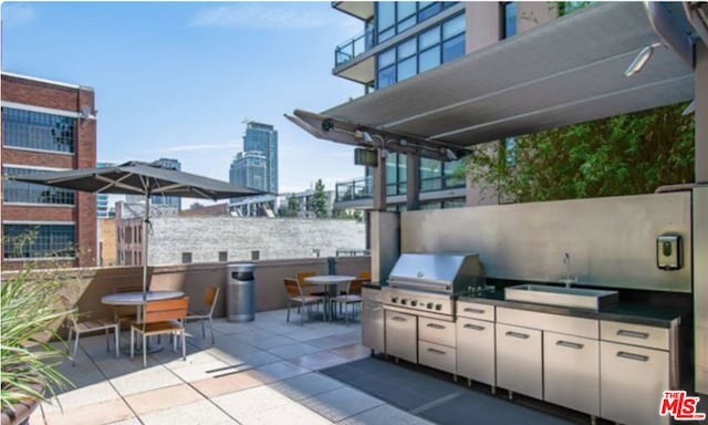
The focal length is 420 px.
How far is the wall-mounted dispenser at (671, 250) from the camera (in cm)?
340.6
